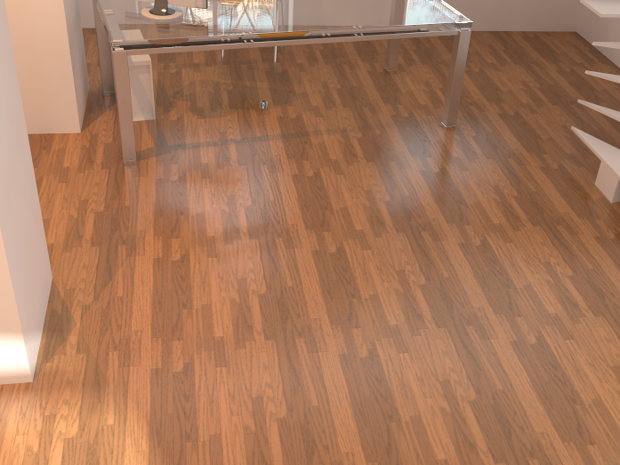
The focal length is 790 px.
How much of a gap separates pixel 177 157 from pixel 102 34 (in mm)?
1145

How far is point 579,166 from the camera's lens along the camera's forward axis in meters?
5.04

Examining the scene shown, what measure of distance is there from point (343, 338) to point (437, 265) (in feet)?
2.54

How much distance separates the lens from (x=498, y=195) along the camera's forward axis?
468cm

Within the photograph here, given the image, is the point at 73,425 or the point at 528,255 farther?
the point at 528,255

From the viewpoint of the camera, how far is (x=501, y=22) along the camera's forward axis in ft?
23.4

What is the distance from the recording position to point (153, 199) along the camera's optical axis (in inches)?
176

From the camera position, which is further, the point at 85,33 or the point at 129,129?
the point at 85,33

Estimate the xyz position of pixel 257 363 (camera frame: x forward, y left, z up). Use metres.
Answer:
(3.40, 0.22, -0.56)

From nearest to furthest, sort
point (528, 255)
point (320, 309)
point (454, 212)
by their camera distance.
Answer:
point (320, 309)
point (528, 255)
point (454, 212)

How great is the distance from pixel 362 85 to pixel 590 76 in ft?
6.38

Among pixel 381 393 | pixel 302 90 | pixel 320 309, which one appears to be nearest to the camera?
pixel 381 393

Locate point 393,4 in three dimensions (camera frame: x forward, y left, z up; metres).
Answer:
(5.21, -0.55, 1.51)

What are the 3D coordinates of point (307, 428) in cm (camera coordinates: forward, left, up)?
(310, 1, -77)

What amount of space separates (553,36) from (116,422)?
5.64m

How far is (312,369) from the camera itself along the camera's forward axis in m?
3.38

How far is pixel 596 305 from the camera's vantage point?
3.83m

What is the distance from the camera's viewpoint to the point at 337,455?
9.81ft

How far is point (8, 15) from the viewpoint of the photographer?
4623mm

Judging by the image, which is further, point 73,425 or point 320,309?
point 320,309

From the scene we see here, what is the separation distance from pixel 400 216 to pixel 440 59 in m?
2.53

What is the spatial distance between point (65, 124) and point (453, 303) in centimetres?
274

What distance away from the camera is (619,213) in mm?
4569
